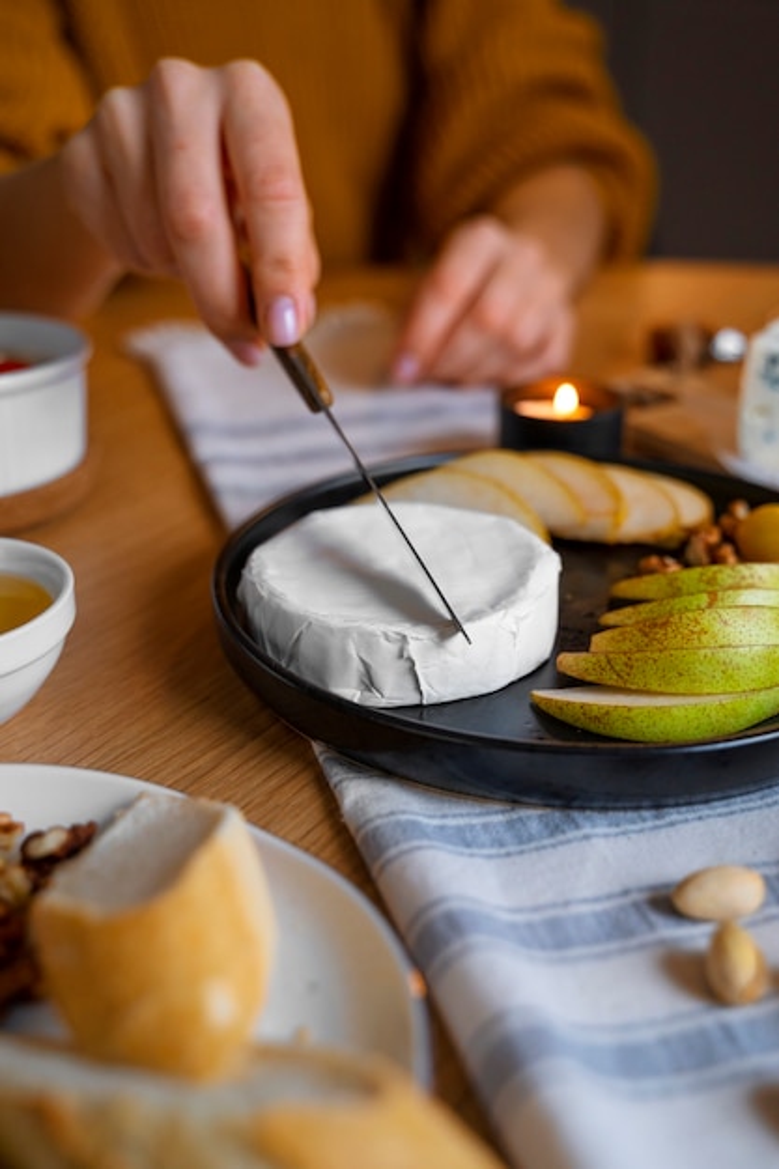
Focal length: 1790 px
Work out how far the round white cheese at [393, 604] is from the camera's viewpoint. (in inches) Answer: I'd estimate 24.3 in.
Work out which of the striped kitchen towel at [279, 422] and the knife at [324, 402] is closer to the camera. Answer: It looks like the knife is nearer.
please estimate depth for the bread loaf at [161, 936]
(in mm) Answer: It's roughly 455 mm from the lens.
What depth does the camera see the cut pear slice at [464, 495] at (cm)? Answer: Approximately 73.1 cm.
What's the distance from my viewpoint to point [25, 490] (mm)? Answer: Around 745 mm.
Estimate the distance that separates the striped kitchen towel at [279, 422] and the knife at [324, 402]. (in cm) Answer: Approximately 20.5 cm.
